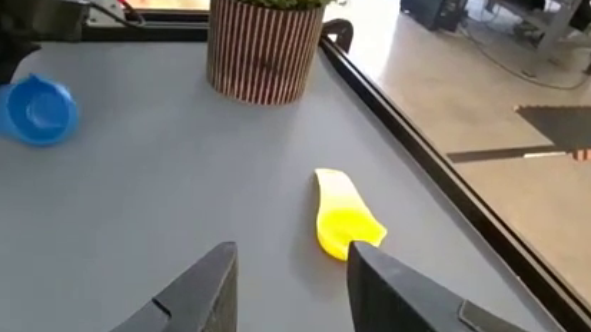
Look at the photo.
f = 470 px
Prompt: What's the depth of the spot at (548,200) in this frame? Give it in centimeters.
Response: The depth is 212.7 centimeters.

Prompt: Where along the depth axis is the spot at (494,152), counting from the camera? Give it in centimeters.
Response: Depth: 236.1 centimeters.

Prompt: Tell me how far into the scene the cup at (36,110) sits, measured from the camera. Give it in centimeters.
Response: It's 41.9 centimeters away.

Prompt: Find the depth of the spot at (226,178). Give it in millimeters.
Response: The camera is 442 millimeters from the spot at (226,178).

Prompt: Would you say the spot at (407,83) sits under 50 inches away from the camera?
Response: nope

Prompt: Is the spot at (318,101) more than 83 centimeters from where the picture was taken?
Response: nope

